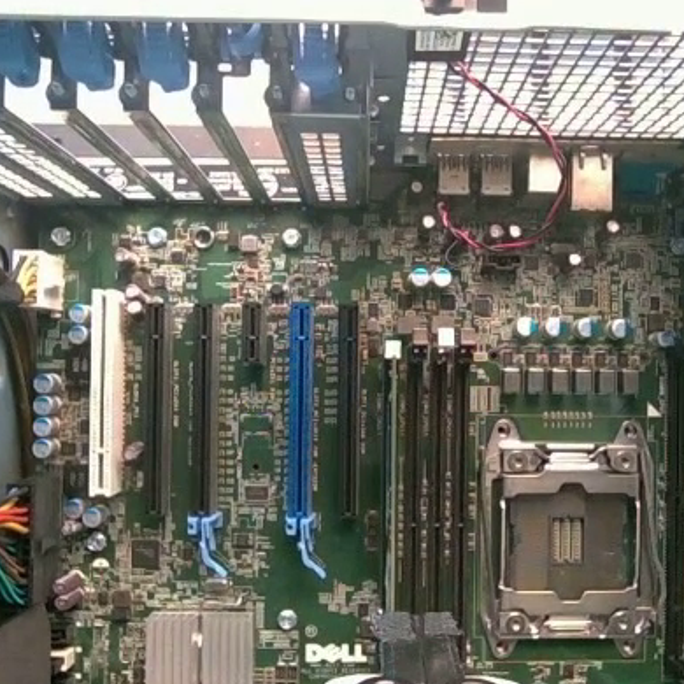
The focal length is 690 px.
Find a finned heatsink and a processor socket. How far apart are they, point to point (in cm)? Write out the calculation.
Finned heatsink: at (200, 658), depth ≈ 29.3 cm
Processor socket: at (569, 537), depth ≈ 30.2 cm
Offset in the image plane ≈ 16.7 cm
Depth offset = 30.2 - 29.3 = 0.9 cm
Straight-line distance = sqrt(offset in the image plane^2 + depth offset^2) = sqrt(16.7^2 + 0.9^2) = 16.7 cm
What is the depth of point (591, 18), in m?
0.155
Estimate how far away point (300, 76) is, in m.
0.185
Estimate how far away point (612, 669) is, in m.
0.304
